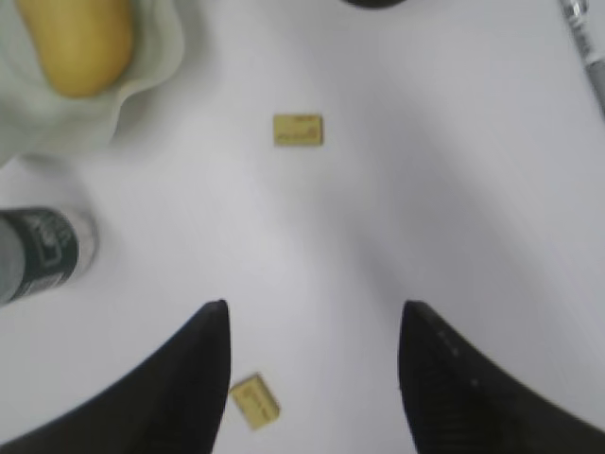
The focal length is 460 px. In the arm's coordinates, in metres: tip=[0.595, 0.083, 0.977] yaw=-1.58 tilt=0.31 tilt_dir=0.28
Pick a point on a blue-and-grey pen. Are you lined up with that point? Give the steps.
Blue-and-grey pen: at (597, 71)
Going straight down, the gripper lands at: (333, 236)
Error right in the image ≈ 0.169 m
Error up in the image ≈ 0.112 m
Image right, in the arm's axes = (cos(yaw), sin(yaw)) = (cos(-1.58), sin(-1.58)) = (-0.009, -1.000)
Image up, in the arm's axes = (-sin(yaw), cos(yaw)) = (1.000, -0.009)
Move = error right · image right + error up · image up = 0.169 · (-0.009, -1.000) + 0.112 · (1.000, -0.009) = (0.110, -0.170) m
Goal = tip + move = (0.595, 0.083) + (0.110, -0.170) = (0.705, -0.087) m
Distance to move = √(0.110² + (-0.170)²) = 0.202 m
Lined up (within 0.02 m)? 0.202 ≥ 0.02, so no
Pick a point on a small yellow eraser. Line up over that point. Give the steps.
Small yellow eraser: at (259, 407)
Going straight down, the gripper lands at: (333, 236)
Error right in the image ≈ -0.049 m
Error up in the image ≈ -0.116 m
Image right, in the arm's axes = (cos(yaw), sin(yaw)) = (cos(-1.58), sin(-1.58)) = (-0.009, -1.000)
Image up, in the arm's axes = (-sin(yaw), cos(yaw)) = (1.000, -0.009)
Move = error right · image right + error up · image up = -0.049 · (-0.009, -1.000) + (-0.116) · (1.000, -0.009) = (-0.116, 0.050) m
Goal = tip + move = (0.595, 0.083) + (-0.116, 0.050) = (0.479, 0.133) m
Distance to move = √((-0.116)² + 0.050²) = 0.126 m
Lined up to begin with (within 0.02 m)? 0.126 ≥ 0.02, so no
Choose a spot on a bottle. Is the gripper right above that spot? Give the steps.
Bottle: at (49, 245)
Going straight down, the gripper lands at: (333, 236)
Error right in the image ≈ -0.166 m
Error up in the image ≈ -0.002 m
Image right, in the arm's axes = (cos(yaw), sin(yaw)) = (cos(-1.58), sin(-1.58)) = (-0.009, -1.000)
Image up, in the arm's axes = (-sin(yaw), cos(yaw)) = (1.000, -0.009)
Move = error right · image right + error up · image up = -0.166 · (-0.009, -1.000) + (-0.002) · (1.000, -0.009) = (-0.001, 0.166) m
Goal = tip + move = (0.595, 0.083) + (-0.001, 0.166) = (0.594, 0.249) m
Distance to move = √((-0.001)² + 0.166²) = 0.166 m
Lined up (within 0.02 m)? 0.166 ≥ 0.02, so no
